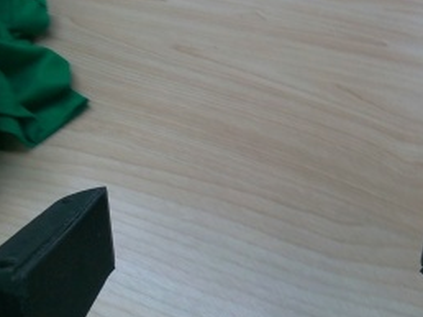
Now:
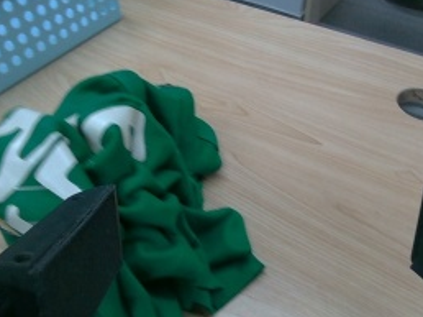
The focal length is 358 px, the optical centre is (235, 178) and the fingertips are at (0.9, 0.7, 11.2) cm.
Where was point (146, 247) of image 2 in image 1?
out of view
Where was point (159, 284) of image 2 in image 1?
out of view
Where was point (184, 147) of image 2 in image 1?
out of view
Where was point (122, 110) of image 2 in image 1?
out of view
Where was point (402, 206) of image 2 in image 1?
[241, 39]
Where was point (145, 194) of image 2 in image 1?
out of view
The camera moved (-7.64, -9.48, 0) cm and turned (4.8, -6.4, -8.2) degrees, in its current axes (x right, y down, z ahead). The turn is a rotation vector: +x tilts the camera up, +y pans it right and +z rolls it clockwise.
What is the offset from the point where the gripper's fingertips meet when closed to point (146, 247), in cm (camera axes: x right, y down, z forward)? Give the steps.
Match in image 1: out of view, so can't triangulate
Estimated depth ~ 15.8 cm
Right of the camera = (x - centre x) * depth / focal length = (146 - 235) * 15.8 / 358 = -3.9 cm
Down from the camera = (y - centre y) * depth / focal length = (247 - 178) * 15.8 / 358 = 3.0 cm
Offset = (right, down, depth) - fingertips = (-3.9, 3.0, 15.8) - (0.9, 0.7, 11.2) = (-4.8, 2.3, 4.6) cm
Between the fingers? no
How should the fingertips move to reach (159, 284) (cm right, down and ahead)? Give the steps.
Match in image 1: out of view, so can't triangulate
Estimated depth ~ 17.6 cm
Right of the camera = (x - centre x) * depth / focal length = (159 - 235) * 17.6 / 358 = -3.7 cm
Down from the camera = (y - centre y) * depth / focal length = (284 - 178) * 17.6 / 358 = 5.2 cm
Offset = (right, down, depth) - fingertips = (-3.7, 5.2, 17.6) - (0.9, 0.7, 11.2) = (-4.6, 4.5, 6.4) cm
Between the fingers? no
